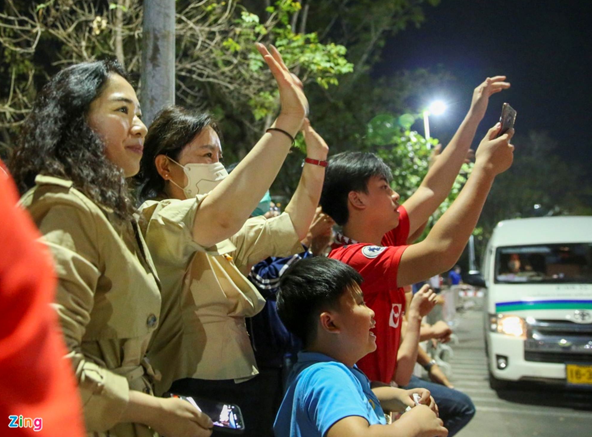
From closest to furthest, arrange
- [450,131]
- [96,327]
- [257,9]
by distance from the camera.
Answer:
[96,327]
[450,131]
[257,9]

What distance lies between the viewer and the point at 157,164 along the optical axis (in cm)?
241

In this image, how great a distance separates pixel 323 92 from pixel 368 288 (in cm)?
1144

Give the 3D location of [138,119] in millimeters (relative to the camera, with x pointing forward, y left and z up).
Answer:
(1885, 478, 301)

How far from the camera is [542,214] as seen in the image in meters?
36.7

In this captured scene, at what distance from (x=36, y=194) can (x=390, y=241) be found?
84.5 inches

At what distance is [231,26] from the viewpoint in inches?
365

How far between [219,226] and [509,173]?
38.3 m

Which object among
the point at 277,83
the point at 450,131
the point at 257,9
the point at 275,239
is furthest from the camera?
the point at 257,9

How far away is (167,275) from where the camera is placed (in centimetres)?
208

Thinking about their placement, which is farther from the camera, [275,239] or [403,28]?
[403,28]

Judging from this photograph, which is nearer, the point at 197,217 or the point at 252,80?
the point at 197,217

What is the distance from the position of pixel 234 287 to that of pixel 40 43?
9.28 meters

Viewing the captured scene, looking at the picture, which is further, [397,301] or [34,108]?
[397,301]

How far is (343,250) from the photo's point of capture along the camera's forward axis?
9.18 feet

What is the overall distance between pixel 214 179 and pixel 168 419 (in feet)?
3.40

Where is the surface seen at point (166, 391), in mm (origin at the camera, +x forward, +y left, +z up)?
(2103, 437, -586)

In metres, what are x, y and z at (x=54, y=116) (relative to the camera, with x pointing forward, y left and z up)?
(1.66, 0.64, 0.27)

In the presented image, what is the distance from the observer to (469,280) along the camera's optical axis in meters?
8.62

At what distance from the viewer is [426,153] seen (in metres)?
13.5

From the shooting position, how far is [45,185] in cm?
151

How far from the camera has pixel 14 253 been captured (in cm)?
73

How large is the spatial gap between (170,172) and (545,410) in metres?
6.42
